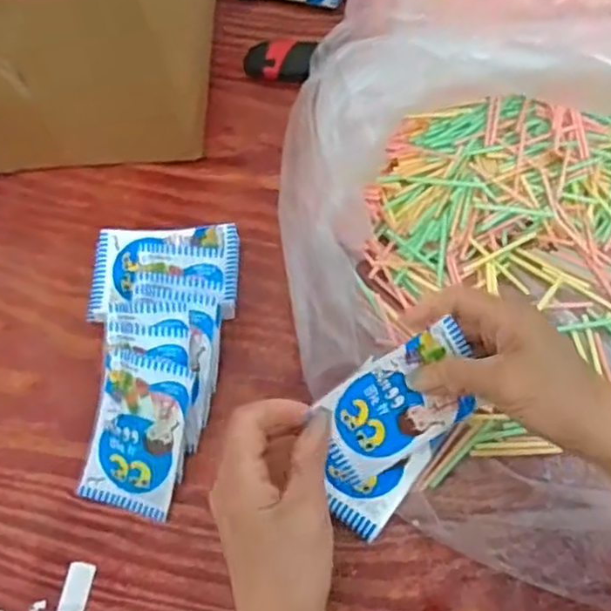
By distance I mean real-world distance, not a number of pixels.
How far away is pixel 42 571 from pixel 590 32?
49.8 centimetres

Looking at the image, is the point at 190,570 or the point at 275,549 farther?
the point at 190,570

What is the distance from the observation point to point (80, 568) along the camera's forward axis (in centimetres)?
45.8

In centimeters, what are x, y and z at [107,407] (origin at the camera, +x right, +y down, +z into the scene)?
(-13.5, 7.0, 47.4)

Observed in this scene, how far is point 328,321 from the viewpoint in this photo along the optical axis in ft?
1.605

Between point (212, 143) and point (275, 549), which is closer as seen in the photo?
point (275, 549)

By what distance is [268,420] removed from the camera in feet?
1.224

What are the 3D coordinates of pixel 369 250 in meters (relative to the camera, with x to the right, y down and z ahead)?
(0.050, -0.043, 0.519)

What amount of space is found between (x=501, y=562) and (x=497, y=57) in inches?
12.85

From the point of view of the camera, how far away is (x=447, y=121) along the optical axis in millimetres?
532

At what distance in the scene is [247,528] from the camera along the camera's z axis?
1.183ft

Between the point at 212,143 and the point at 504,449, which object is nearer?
the point at 504,449

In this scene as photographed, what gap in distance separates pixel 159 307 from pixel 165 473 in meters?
0.114

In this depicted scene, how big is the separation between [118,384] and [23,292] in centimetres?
13.7

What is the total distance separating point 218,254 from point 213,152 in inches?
5.09

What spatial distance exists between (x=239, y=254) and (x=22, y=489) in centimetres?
22.9

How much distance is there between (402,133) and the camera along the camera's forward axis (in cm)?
53.5

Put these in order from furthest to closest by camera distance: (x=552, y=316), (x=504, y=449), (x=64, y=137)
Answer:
(x=64, y=137)
(x=552, y=316)
(x=504, y=449)

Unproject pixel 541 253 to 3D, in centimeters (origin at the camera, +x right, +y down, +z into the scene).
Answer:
(18.6, -4.1, 51.1)

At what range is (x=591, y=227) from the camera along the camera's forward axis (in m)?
0.506

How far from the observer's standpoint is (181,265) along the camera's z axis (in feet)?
1.623

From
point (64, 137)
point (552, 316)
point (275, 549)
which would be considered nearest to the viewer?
point (275, 549)

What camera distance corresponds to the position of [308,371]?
484 millimetres
